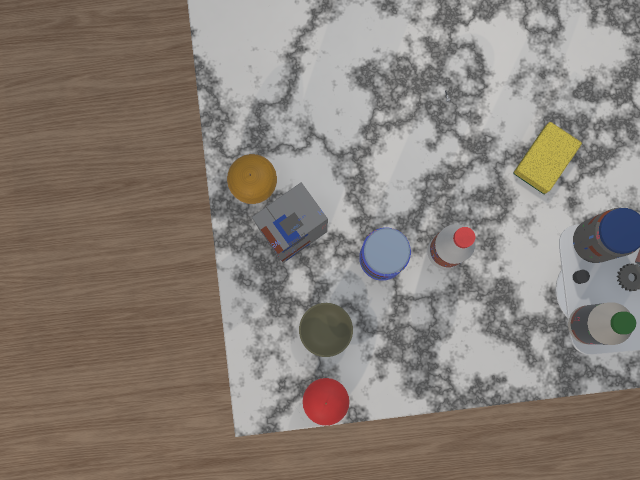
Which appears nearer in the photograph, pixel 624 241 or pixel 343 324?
pixel 624 241

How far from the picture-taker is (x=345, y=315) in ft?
5.179

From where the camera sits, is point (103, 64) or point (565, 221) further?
point (103, 64)

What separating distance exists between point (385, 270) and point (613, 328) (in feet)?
1.211

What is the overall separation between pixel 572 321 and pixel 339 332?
394 mm

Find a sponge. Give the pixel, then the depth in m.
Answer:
(547, 158), 1.588 m

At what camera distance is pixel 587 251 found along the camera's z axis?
54.07 inches

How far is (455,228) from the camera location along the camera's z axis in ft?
4.759

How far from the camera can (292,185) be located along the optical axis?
5.329 ft

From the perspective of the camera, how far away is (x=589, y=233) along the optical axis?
133.7 cm

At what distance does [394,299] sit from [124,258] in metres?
0.880

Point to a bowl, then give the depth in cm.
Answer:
[326,329], 159.4 cm

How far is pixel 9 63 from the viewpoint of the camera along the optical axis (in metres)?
2.304

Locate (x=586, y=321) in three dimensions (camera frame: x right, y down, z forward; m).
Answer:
(0.370, 0.113, 1.320)

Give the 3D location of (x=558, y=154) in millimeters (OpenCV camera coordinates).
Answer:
(399, -143, 1589)

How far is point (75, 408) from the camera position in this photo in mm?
2218

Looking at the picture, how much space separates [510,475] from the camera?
219.7cm

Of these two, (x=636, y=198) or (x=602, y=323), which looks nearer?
(x=602, y=323)

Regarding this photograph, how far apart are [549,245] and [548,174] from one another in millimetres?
122
